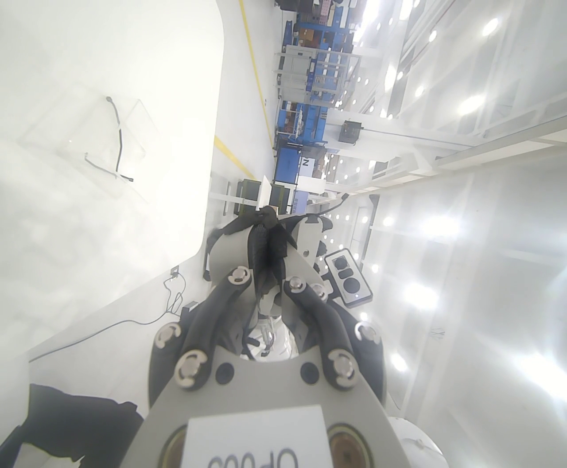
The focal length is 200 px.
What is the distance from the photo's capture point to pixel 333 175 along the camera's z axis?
6.62m

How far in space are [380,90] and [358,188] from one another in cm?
252.4

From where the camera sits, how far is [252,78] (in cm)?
280.4

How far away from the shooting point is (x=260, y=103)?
3477 mm

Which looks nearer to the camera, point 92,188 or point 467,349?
point 92,188

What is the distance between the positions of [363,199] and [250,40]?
530.3 centimetres

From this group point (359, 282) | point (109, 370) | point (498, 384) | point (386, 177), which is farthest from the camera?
point (386, 177)

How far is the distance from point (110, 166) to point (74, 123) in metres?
0.06

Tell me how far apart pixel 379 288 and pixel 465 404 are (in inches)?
93.38

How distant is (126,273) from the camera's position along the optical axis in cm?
32.2

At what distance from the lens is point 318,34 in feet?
14.08

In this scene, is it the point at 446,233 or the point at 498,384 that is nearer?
the point at 498,384

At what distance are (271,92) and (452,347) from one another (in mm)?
5975

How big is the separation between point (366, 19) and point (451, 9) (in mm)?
1621

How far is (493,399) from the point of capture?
2952 millimetres

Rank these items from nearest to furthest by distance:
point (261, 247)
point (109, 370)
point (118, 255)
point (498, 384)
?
point (261, 247), point (118, 255), point (109, 370), point (498, 384)

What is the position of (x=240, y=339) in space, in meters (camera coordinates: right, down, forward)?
(-0.014, 0.047, 0.088)

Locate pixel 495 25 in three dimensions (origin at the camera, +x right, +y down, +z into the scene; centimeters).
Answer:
(379.5, -352.2, 336.3)

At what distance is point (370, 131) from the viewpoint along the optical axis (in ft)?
15.56

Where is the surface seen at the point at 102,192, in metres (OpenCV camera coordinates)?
(-0.219, -0.051, 0.255)

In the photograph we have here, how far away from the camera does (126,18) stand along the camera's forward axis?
0.24 m

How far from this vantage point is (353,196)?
683.1 centimetres

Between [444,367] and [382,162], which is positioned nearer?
[444,367]
